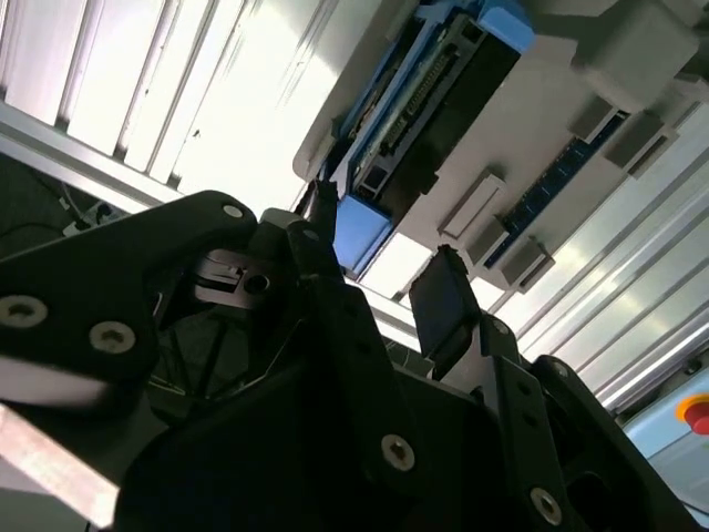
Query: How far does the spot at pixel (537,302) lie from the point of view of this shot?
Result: It's 382 millimeters away.
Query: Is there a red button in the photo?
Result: Yes, at the right edge.
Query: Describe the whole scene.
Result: A black robot gripper with two fingers fills the lower part of the view. Beyond it, a grey fixture holding a blue and black part with electronics sits on a ribbed metal surface that is brightly lit in places. A red button with a yellow-orange surround is partly visible at the right edge.
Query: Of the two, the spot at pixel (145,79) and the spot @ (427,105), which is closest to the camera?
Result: The spot @ (427,105) is closer to the camera.
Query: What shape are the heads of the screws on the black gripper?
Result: Round
